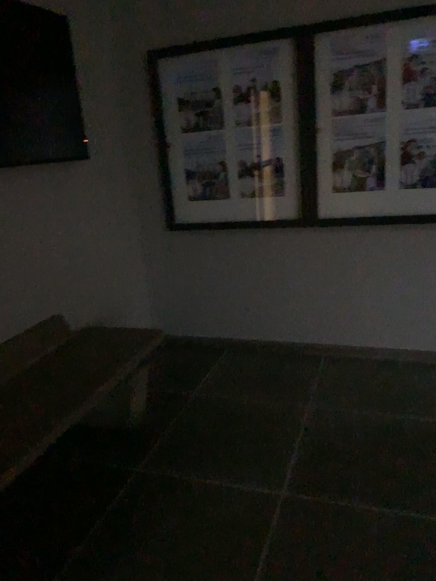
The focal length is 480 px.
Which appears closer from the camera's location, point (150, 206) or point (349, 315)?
point (349, 315)

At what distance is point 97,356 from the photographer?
7.81 feet

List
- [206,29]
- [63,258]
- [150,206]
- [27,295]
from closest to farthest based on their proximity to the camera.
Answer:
[27,295] < [63,258] < [206,29] < [150,206]

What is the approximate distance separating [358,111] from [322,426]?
1.75 meters

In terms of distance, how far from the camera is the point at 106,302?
3.17m

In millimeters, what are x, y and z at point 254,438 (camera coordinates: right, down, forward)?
(185, 763, 2387)

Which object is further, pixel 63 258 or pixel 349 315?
pixel 349 315

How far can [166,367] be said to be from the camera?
3.22 meters

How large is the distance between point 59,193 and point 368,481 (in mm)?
2109

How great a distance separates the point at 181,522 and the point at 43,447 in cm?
62

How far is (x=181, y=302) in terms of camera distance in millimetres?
3504

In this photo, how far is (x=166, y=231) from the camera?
11.1 ft

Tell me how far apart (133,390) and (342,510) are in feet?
4.77

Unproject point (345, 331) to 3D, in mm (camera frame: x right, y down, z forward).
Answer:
(838, 309, 3148)

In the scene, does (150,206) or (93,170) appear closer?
(93,170)

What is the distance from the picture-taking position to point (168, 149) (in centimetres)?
318

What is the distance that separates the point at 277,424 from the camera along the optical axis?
8.16ft

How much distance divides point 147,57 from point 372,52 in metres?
1.38

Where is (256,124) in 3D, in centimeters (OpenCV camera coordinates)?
(24, -98, 295)

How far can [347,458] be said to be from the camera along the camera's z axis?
7.13 ft

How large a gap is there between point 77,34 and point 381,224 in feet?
7.12

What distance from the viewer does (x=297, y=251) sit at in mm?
3094

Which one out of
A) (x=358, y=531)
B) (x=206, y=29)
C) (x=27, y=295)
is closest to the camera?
(x=358, y=531)
